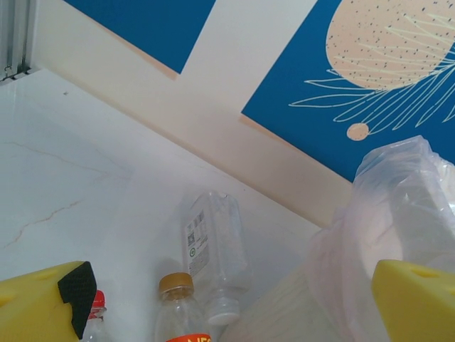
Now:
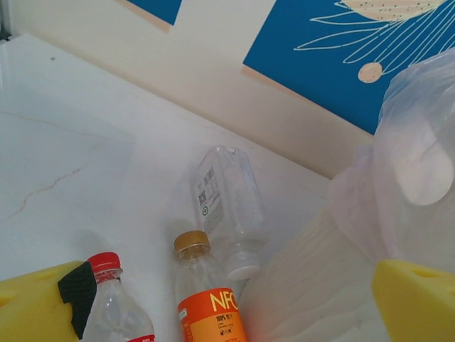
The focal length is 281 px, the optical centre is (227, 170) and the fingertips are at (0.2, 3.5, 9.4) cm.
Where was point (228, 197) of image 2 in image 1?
[215, 242]
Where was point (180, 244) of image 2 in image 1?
[164, 285]
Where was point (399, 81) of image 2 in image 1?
[371, 160]
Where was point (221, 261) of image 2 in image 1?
[203, 305]
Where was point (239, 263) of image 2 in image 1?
[219, 309]
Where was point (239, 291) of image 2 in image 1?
[217, 337]
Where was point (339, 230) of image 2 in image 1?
[310, 292]
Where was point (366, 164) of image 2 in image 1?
[338, 231]
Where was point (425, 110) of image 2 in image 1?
[387, 193]
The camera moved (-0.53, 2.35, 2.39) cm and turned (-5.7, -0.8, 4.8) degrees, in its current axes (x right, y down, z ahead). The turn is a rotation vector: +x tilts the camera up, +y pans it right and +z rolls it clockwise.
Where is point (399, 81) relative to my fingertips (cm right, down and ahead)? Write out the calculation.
In image 1: (371, 160)
Lens distortion: small
Corrected for the turn = (371, 160) rotated by (5.7, 0.8, -4.8) degrees = (375, 119)
Disparity in y = 119 − 81 = 38 px
Pixels from centre = 119 − 170 = -51 px
Depth = (focal length × move down − pixels from centre × move ahead) / disparity = (281 × 2.35 − (-51) × 2.39) / 38 = (660.35 − (-121.89)) / 38 = 782.24 / 38 = 20.6 cm
Right of the camera ≈ 12.8 cm
Down from the camera ≈ -6.6 cm
Offset = (right, down, depth) − fingertips = (12.8, -6.6, 20.6) − (0.2, 3.5, 9.4) = (12.6, -10.1, 11.2) cm
Would closing now pinch that exact spot? no
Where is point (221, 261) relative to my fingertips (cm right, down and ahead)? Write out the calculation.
In image 1: (203, 305)
Lens distortion: small, but there's too little parallax to triangulate reliably
Estimated depth ≈ 31.5 cm
Right of the camera = (x − centre x) × depth / focal length = (221 − 227) × 31.5 / 281 = -0.7 cm
Down from the camera = (y − centre y) × depth / focal length = (261 − 170) × 31.5 / 281 = 10.2 cm
Offset = (right, down, depth) − fingertips = (-0.7, 10.2, 31.5) − (0.2, 3.5, 9.4) = (-0.9, 6.7, 22.1) cm
Would closing now pinch that exact spot? no
